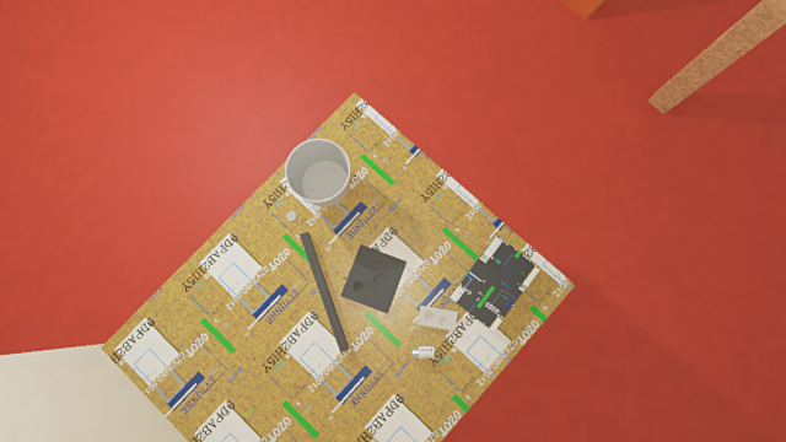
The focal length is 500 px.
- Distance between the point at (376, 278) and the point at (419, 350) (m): 0.19
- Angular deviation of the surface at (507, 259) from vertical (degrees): 90
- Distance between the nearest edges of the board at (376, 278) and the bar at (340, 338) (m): 0.02
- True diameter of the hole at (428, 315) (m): 0.02
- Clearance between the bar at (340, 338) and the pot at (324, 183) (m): 0.07
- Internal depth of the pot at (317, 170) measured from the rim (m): 0.12
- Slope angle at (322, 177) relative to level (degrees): 0
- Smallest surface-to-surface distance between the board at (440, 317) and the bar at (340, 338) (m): 0.17
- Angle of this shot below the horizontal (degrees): 80
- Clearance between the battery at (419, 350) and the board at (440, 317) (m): 0.04
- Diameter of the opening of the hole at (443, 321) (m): 0.02
